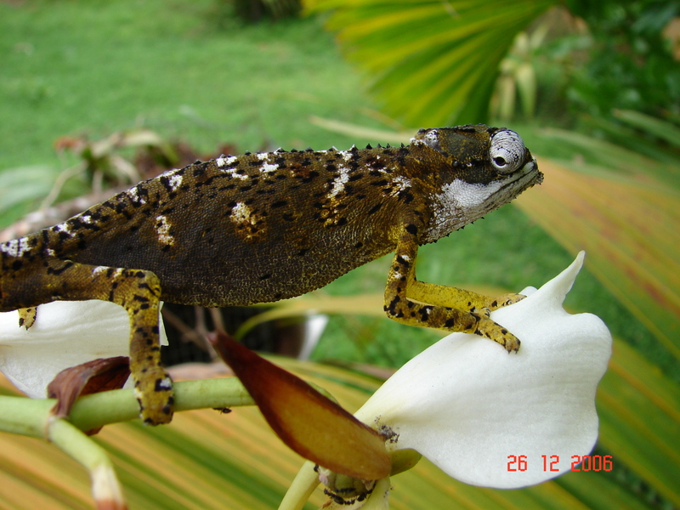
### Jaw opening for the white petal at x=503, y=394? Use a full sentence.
The white petal at x=503, y=394 is approximately 3.2 cm in width.

